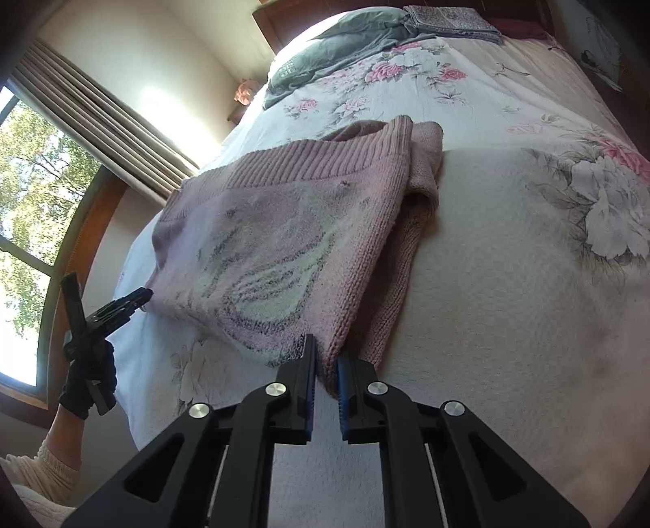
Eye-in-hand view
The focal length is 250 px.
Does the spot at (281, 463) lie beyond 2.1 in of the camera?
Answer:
yes
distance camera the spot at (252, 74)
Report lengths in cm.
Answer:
Somewhere near 142.7 cm.
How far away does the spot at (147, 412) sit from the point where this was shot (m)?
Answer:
That's 0.273 m.
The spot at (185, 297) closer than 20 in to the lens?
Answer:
yes
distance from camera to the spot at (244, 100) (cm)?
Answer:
Roughly 138.2 cm from the viewpoint.
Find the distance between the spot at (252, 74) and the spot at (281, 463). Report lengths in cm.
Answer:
Estimated: 221.9 cm.
